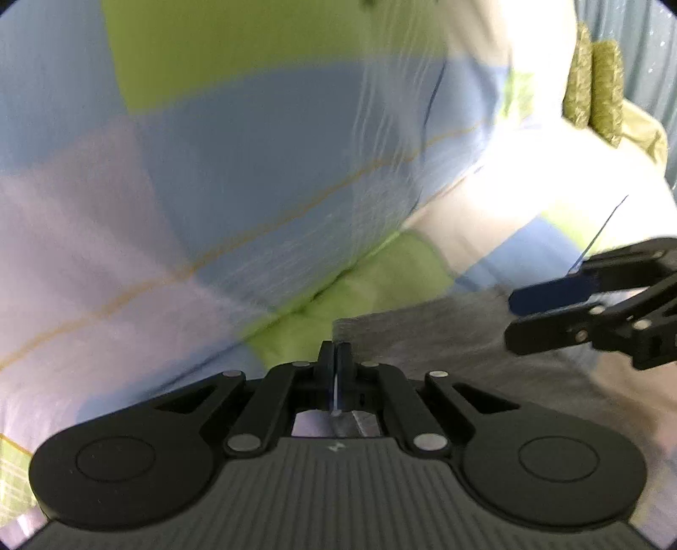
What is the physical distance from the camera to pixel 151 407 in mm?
65

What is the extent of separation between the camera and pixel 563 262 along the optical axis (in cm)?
24.2

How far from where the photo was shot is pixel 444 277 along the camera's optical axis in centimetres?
23.5

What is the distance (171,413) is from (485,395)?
0.083m

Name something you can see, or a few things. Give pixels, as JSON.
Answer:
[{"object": "grey cloth", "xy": [423, 339]}, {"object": "checked sheet", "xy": [212, 169]}]

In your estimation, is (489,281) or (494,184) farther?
(494,184)

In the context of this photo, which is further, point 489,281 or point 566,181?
point 566,181

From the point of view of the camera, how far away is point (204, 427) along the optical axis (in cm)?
6.1

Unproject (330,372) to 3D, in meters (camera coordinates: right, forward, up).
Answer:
(-0.003, 0.106, -0.033)

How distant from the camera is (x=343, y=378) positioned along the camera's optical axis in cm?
10.3

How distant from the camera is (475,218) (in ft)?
0.913

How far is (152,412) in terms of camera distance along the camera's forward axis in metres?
0.062

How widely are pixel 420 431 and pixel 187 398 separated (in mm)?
61

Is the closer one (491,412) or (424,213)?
(491,412)

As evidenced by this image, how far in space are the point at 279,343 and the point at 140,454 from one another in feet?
0.506

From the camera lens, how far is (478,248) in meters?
0.254

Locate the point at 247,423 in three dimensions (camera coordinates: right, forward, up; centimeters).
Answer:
(-2.1, 6.5, -3.3)

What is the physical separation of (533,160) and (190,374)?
480 millimetres
